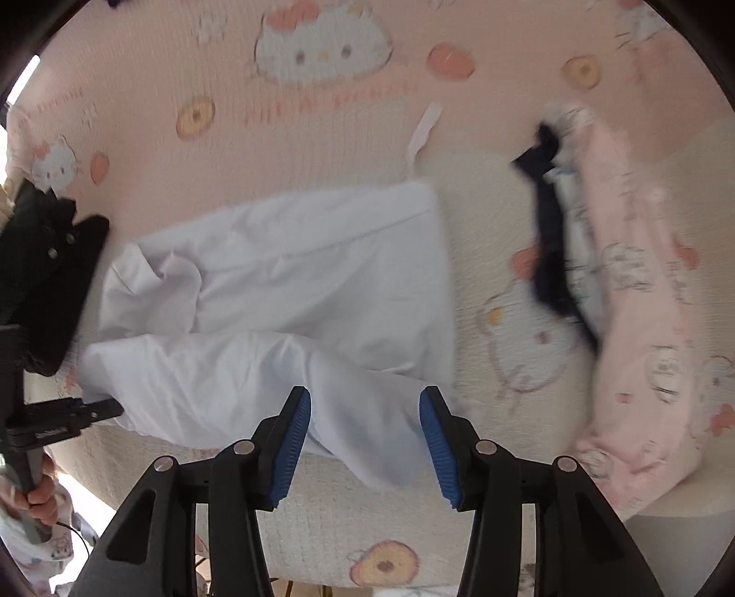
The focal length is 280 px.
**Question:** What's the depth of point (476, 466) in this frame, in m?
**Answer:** That's 0.06 metres.

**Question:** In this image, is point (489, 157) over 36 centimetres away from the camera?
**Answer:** no

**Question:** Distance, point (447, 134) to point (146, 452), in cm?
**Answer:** About 45 centimetres, straight-line.

